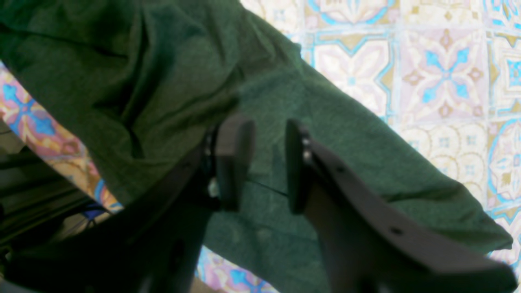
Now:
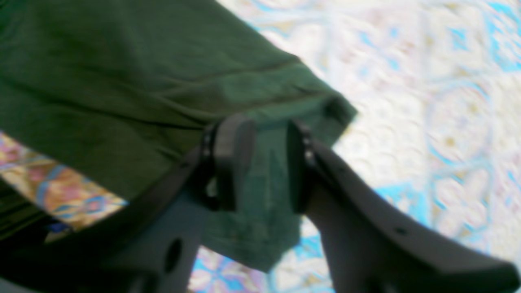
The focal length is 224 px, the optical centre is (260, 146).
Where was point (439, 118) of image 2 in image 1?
[503, 151]
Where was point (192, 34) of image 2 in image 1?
[257, 42]
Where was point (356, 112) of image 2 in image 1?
hidden
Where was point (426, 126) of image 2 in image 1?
[487, 158]
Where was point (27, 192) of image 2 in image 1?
[81, 185]
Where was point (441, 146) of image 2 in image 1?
[501, 180]
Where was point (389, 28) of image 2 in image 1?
[460, 50]
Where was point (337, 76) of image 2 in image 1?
[399, 97]
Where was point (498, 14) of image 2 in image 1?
out of view
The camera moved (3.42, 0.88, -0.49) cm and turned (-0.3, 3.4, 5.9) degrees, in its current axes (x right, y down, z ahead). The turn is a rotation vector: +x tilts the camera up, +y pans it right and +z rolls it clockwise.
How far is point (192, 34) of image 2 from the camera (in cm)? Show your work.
In image 1: (257, 42)
Lens distortion: small
With the camera's turn undone = (257, 42) rotated by (0.3, -3.4, -5.9) degrees = (233, 42)
Parallax in x = 233 − 192 = 41 px
Pixels from centre = 233 − 260 = -27 px
Depth = (focal length × move right − pixels from centre × move ahead) / parallax = (224 × 3.42 − (-27) × (-0.49)) / 41 = (766.08 − 13.23) / 41 = 752.85 / 41 = 18.4 cm
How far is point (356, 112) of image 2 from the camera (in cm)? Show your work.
In image 1: hidden, so can't triangulate
Estimated depth ≈ 21.1 cm
